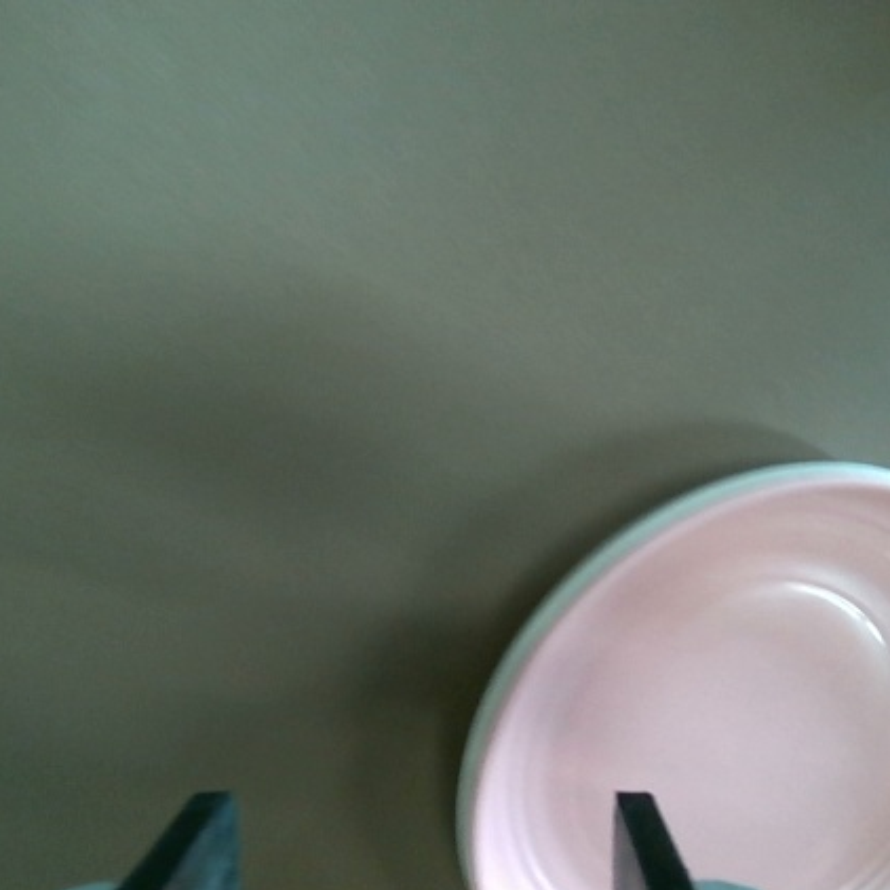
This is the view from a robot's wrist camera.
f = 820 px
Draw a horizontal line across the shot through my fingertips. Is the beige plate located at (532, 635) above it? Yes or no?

Yes.

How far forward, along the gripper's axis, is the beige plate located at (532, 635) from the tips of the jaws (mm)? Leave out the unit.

64

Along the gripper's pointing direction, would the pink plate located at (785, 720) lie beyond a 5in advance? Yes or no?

No.

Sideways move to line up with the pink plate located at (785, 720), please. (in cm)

right by 11.1

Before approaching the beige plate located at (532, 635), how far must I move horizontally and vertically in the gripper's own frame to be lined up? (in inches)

right by 1.0; up by 0.9

